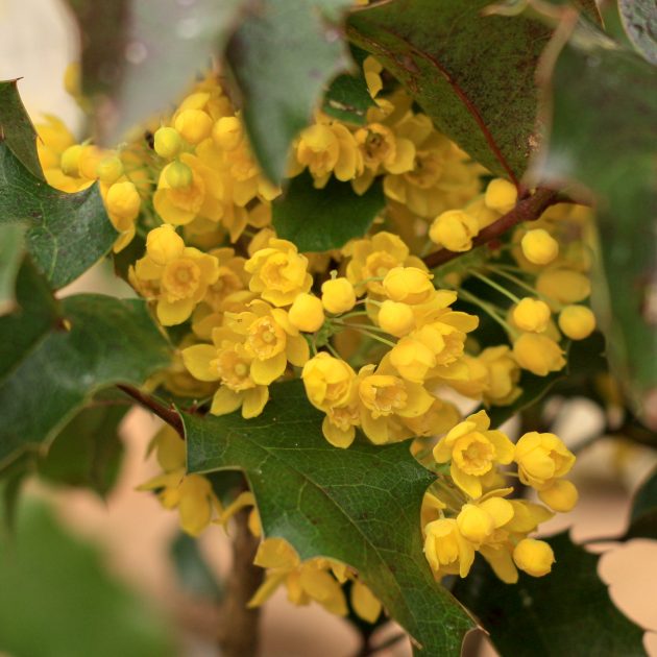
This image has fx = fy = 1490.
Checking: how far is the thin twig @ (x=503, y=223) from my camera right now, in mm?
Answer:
196 millimeters
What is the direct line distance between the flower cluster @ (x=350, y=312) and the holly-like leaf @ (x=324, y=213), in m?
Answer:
0.014 meters
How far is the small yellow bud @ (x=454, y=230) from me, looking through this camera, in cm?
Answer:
19.4 centimeters
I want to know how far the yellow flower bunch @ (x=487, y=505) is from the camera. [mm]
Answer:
189 millimeters
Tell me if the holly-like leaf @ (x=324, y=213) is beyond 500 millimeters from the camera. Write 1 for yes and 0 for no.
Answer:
0
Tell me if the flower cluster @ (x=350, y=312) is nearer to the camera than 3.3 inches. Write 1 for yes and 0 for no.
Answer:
0
